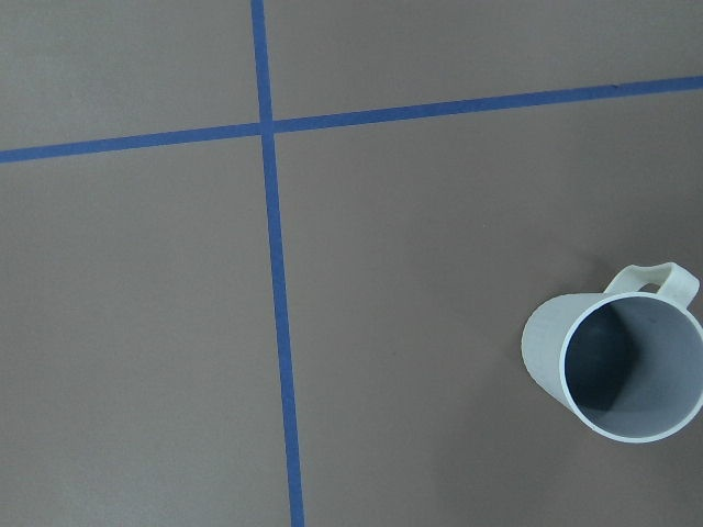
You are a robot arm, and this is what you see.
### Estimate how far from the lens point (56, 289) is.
Point (56, 289) appears at a camera distance of 41 cm.

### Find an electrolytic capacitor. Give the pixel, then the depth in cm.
There isn't an electrolytic capacitor in this view.

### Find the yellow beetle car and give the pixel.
I can't spot any yellow beetle car.

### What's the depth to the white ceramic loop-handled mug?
Measured from the camera, the white ceramic loop-handled mug is 36 cm away.

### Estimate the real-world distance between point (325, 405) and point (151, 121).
The distance separating point (325, 405) and point (151, 121) is roughly 26 cm.

